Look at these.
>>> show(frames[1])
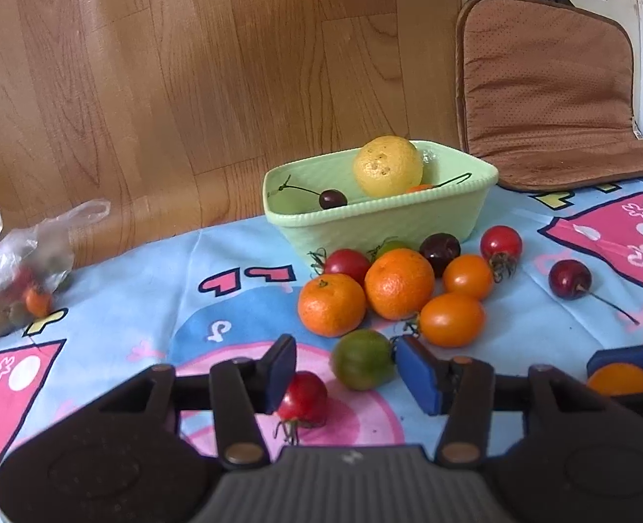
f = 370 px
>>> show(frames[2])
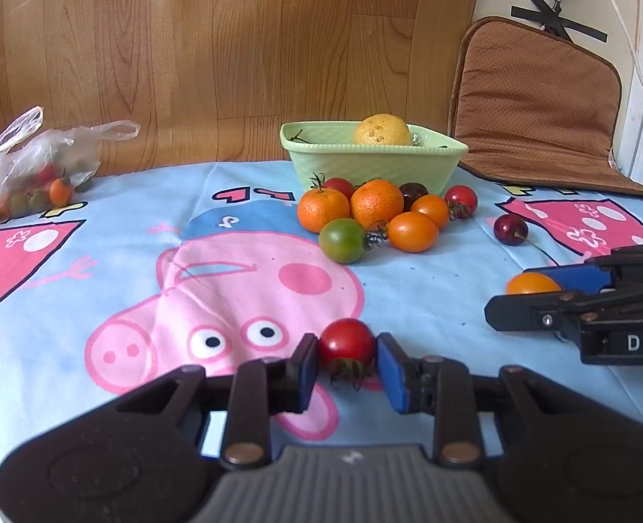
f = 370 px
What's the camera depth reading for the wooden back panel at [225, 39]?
I'd say 394 millimeters.

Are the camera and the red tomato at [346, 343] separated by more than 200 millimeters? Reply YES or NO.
NO.

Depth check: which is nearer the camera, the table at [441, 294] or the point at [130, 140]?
the table at [441, 294]

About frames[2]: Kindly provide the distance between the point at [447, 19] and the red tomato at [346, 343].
That's roughly 480 millimeters.

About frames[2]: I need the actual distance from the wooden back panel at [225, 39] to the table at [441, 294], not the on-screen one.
They're about 407 millimeters apart.

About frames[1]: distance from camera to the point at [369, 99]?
Looks like 397 millimeters.

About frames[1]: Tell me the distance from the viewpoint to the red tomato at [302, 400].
Close to 148 millimeters.

